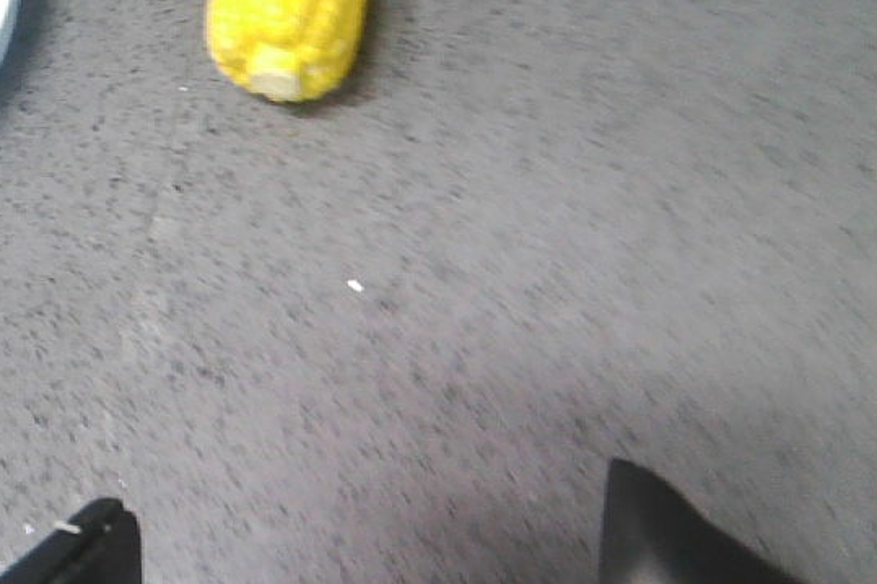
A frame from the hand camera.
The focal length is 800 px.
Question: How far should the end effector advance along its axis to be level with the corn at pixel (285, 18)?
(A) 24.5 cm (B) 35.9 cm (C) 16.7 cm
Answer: (C)

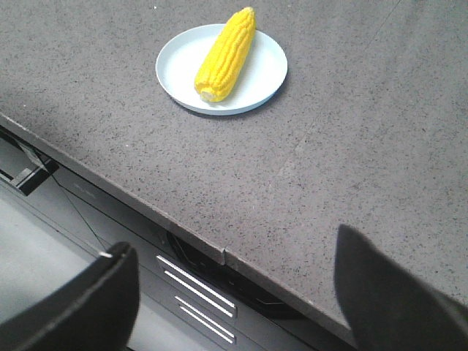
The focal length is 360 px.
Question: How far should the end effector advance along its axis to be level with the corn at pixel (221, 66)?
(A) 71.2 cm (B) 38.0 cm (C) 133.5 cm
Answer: (B)

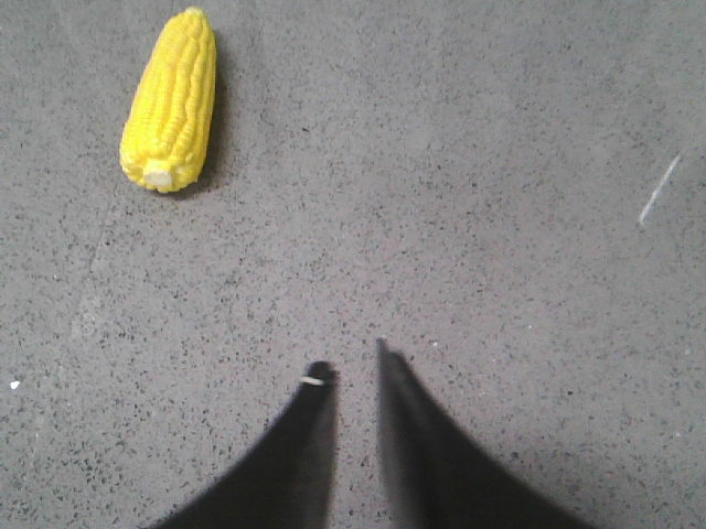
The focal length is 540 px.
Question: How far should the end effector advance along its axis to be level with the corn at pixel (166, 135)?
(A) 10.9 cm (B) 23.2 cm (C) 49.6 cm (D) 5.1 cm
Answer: (B)

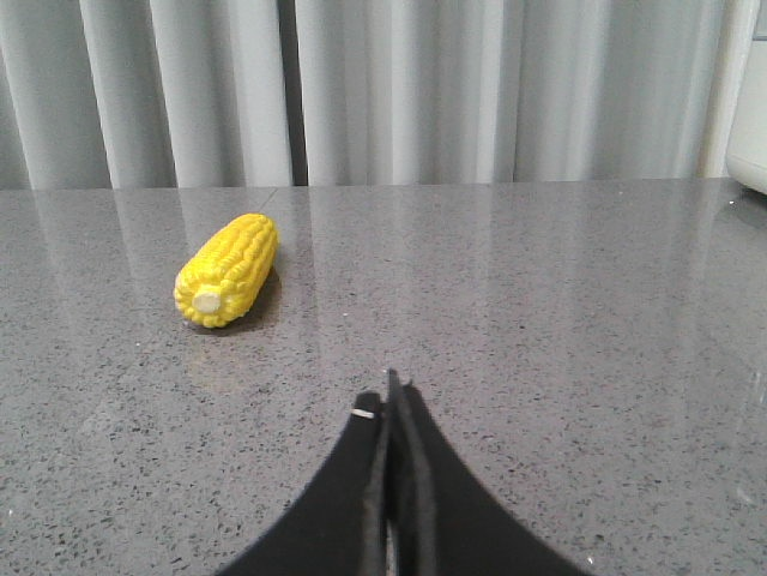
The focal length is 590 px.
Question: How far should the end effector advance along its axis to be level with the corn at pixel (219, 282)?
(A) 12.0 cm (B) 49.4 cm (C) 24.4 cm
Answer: (C)

